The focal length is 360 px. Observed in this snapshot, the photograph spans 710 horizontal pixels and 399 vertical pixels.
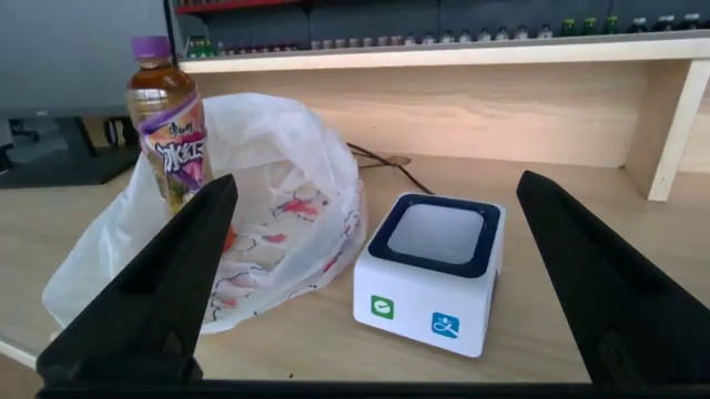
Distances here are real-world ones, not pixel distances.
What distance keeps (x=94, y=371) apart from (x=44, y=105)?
81.7cm

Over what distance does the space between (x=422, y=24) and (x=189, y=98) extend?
164.1cm

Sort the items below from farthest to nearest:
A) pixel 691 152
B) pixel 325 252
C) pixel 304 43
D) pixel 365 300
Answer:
pixel 304 43, pixel 691 152, pixel 325 252, pixel 365 300

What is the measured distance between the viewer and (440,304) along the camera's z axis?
24.5 centimetres

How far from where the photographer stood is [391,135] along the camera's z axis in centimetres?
61.3

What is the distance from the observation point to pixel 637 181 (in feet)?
1.48

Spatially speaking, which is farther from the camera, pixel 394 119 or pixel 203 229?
pixel 394 119

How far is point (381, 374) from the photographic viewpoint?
0.817 ft

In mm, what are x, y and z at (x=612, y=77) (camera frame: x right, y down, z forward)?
(329, -155, 456)

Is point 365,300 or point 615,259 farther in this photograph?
point 365,300

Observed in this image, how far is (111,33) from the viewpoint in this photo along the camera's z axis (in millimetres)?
602

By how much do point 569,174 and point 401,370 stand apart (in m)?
0.39

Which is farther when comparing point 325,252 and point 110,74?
point 110,74

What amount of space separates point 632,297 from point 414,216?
241mm

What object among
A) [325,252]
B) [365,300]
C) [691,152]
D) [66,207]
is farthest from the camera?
[66,207]

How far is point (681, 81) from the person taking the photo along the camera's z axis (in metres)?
0.38

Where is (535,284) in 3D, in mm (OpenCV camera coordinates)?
(158, 75, 314)

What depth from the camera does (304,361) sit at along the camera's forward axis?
264mm

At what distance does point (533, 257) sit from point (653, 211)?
0.577 ft

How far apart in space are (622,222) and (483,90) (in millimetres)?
250

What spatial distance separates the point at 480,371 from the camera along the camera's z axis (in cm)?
24.5

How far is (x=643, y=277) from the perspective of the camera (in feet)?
0.25

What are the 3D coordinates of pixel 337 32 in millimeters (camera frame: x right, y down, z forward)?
(-83, -862, 1872)
